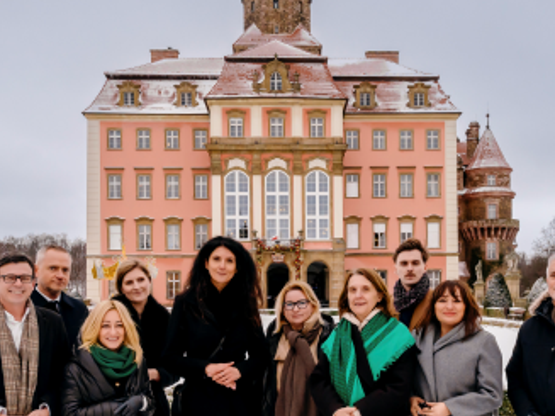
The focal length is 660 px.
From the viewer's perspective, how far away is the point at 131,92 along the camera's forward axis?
1539 inches

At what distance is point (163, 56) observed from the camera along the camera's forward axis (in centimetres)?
4522

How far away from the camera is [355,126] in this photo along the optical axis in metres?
38.8

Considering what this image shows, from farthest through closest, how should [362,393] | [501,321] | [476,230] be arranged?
[476,230], [501,321], [362,393]

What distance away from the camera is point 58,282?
4.92 meters

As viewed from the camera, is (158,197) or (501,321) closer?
(501,321)

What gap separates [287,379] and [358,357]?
49 centimetres

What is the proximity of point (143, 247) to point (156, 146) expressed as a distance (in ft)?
18.7

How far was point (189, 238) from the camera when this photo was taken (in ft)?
124

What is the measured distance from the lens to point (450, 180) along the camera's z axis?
3782 cm

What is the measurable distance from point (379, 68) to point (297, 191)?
34.3 feet

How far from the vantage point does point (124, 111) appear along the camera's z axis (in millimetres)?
38315

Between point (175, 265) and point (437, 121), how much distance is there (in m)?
17.1

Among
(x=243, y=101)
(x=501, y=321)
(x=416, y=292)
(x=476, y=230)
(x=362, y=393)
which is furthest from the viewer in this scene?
(x=476, y=230)

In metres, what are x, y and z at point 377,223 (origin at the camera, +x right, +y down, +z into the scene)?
(5.91, 0.91, 38.03)

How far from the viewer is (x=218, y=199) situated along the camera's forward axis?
3670cm

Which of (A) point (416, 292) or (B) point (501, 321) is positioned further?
(B) point (501, 321)

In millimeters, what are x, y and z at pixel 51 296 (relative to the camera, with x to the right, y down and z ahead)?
(-1647, 661, 4997)

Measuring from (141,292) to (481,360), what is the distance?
249 centimetres

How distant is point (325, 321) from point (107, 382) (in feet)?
4.33

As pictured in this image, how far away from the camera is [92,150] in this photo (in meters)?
38.2

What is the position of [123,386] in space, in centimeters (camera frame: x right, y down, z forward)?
(-83, 97, 361)

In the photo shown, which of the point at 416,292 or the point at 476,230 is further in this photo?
the point at 476,230
